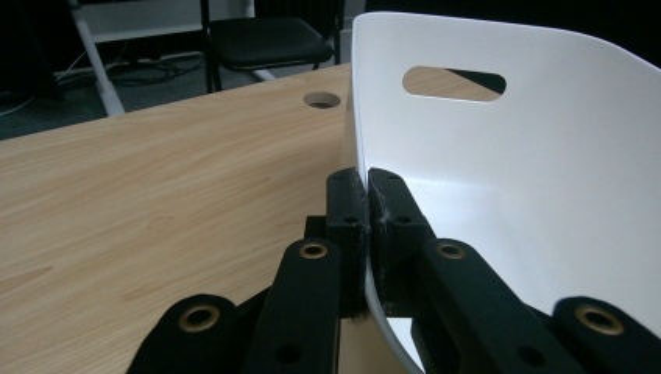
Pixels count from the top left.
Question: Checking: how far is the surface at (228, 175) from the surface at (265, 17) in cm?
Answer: 110.9

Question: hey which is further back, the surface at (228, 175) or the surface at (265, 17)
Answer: surface at (265, 17)

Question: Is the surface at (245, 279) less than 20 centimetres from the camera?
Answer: No.

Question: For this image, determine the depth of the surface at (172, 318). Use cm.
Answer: 5.6

